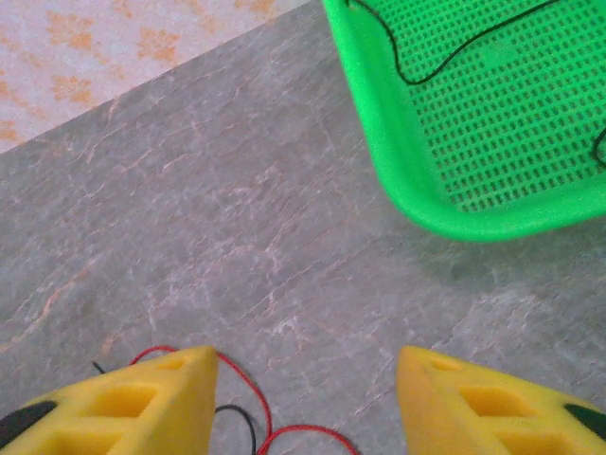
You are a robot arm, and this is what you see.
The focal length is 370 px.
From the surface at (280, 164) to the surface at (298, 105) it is 7.1 cm.
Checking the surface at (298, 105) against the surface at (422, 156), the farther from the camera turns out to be the surface at (298, 105).
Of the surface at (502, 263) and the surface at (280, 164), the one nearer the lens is the surface at (502, 263).
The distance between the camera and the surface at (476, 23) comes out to 35.6 cm.
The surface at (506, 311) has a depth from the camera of 27.5 cm.
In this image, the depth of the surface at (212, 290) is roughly 36.8 cm.
